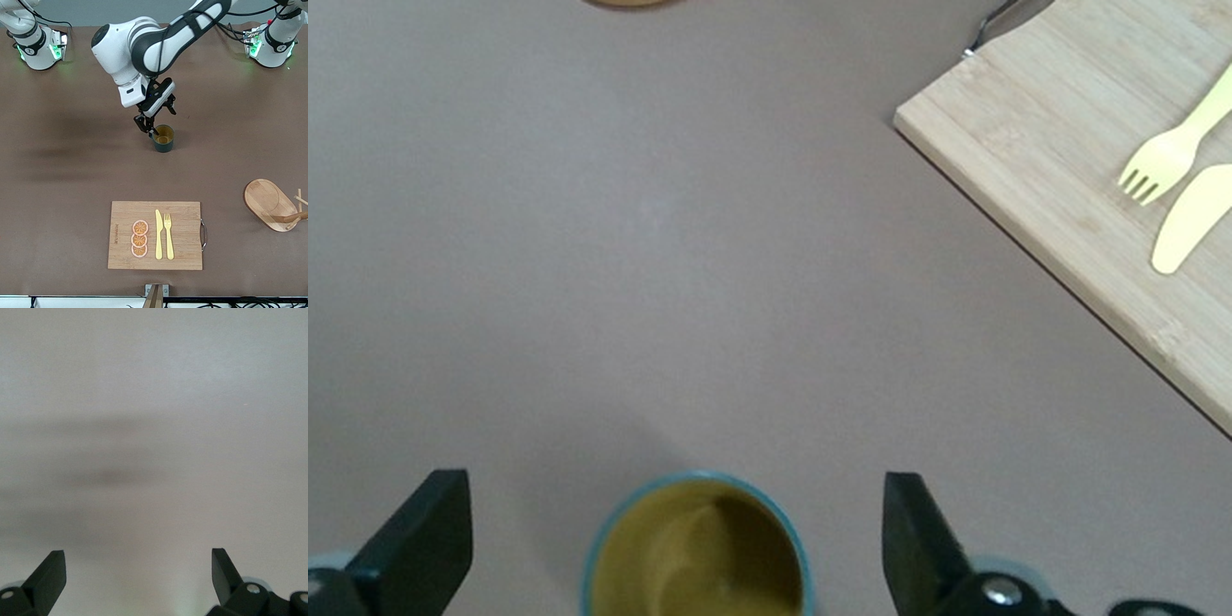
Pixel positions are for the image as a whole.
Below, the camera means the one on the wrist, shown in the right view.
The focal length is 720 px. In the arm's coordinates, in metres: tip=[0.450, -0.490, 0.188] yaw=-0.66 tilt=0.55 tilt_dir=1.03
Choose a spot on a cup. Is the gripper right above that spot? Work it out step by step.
Cup: at (700, 578)
Where the gripper would land: (734, 554)
Offset right in the picture ≈ -0.016 m
Offset up in the picture ≈ -0.010 m
Picture right, in the arm's axes = (cos(yaw), sin(yaw)) = (cos(-0.66), sin(-0.66)) = (0.790, -0.613)
Picture up, in the arm's axes = (-sin(yaw), cos(yaw)) = (0.613, 0.790)
Move = offset right × picture right + offset up × picture up = -0.016 × (0.790, -0.613) + (-0.010) × (0.613, 0.790) = (-0.019, 0.002) m
Target = tip + move = (0.450, -0.490) + (-0.019, 0.002) = (0.431, -0.488) m
Length of the move = √((-0.019)² + 0.002²) = 0.019 m
Lined up (within 0.02 m)? 0.019 < 0.02, so yes
